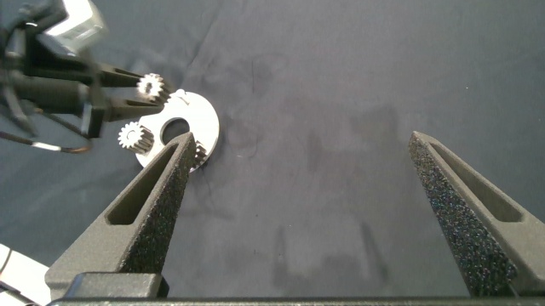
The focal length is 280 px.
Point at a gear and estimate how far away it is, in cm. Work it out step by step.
Position in the image: (134, 138)
Endpoints: (130, 150), (142, 125)
Apparent size = √((142 - 130)² + (150 - 125)²) = 28 px
Physical size ≈ 4.0 cm
Depth = focal length × physical size / apparent size = 280 × 4.0 / 28 = 40.0 cm
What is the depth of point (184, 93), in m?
0.44
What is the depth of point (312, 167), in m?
0.37
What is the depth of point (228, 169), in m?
0.40
